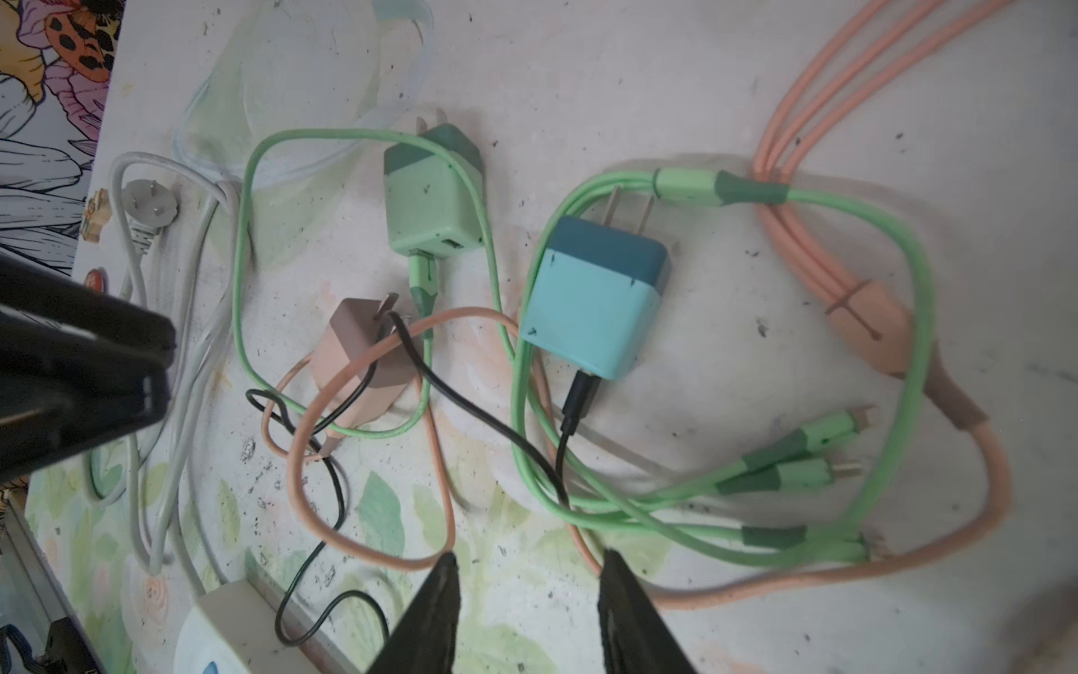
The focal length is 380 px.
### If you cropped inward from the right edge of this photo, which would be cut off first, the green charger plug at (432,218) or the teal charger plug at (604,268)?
The teal charger plug

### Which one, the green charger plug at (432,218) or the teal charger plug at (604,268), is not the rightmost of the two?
The green charger plug

